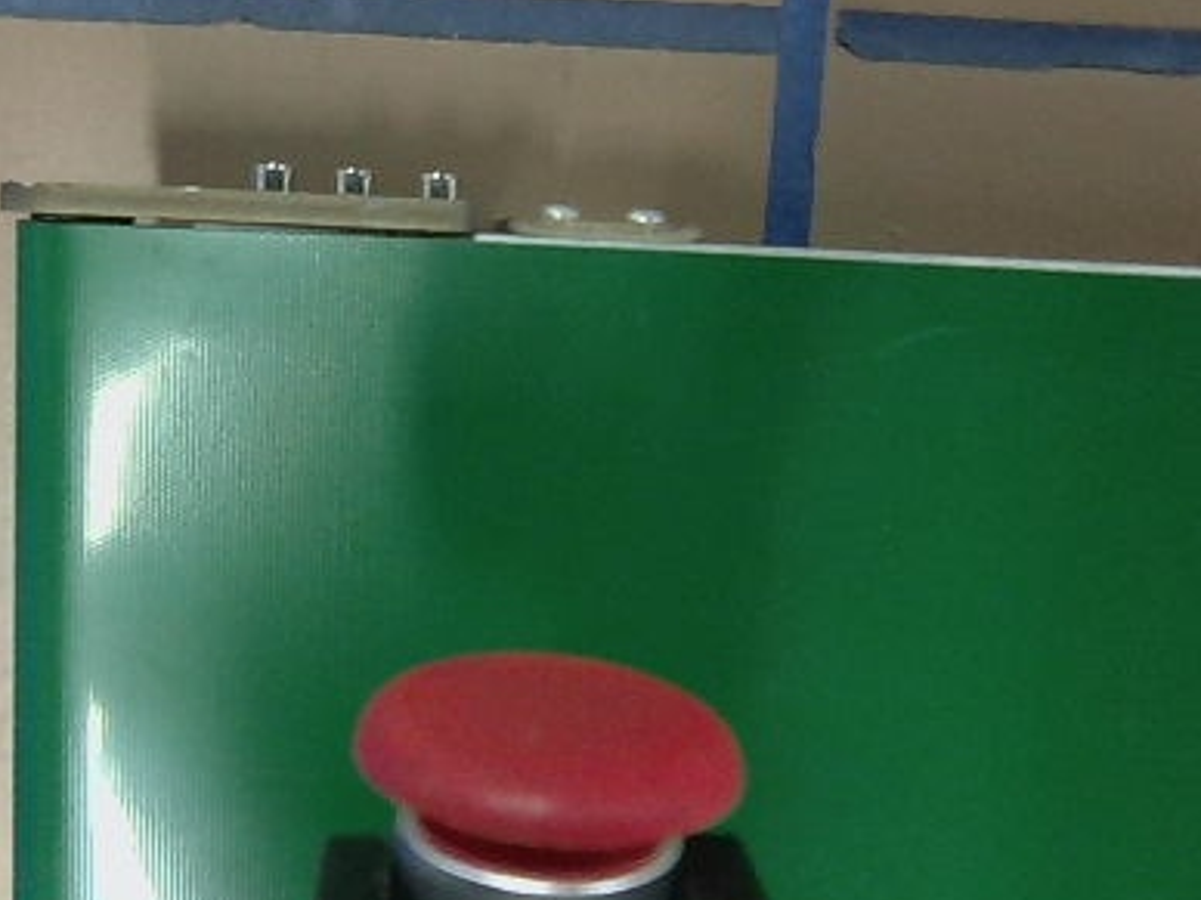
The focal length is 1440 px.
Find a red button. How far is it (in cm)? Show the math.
Location: (552, 765)
Edge pixels: (356, 739), (740, 787)
Size in pixels = sqrt((740 - 356)^2 + (787 - 739)^2) = 387 px
Real size ≈ 4.1 cm
Depth = focal length * real size / size in pixels = 1440 * 4.1 / 387 = 15.3 cm
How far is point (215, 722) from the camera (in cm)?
25.6
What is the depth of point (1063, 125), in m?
0.31
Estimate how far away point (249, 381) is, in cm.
24.8
